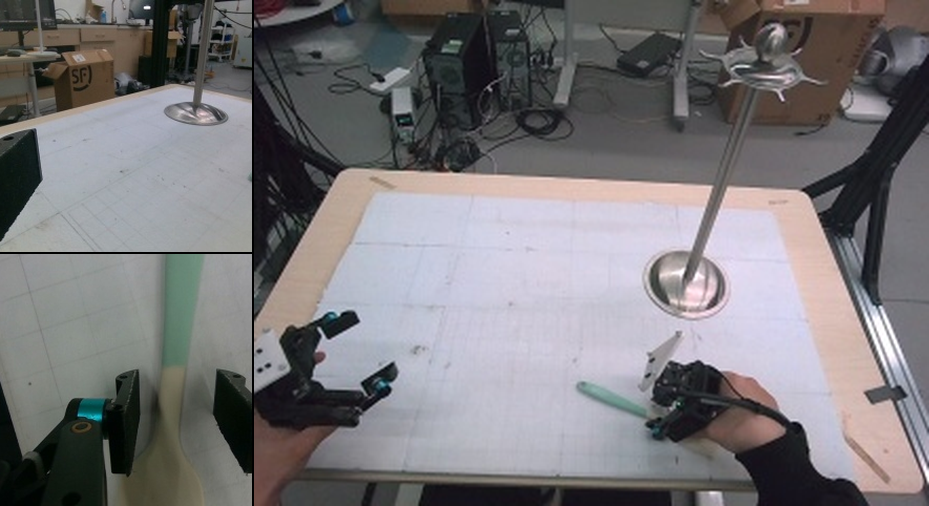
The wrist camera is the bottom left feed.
> What's the as-the-crow-flies distance from the spatula at (184, 305) to the point at (210, 386), in centimetres?
About 4.2 cm
> Using depth, how far is the point at (163, 277) from the point at (68, 309), in centimetres?
About 5.0 cm
> In three-dimensional space, how far apart are the point at (250, 339) and the point at (49, 287), in centimetres?
About 10.3 cm
> what is distance between the point at (158, 490) and the point at (180, 397)
(Unit: centimetres)
About 4.4 cm
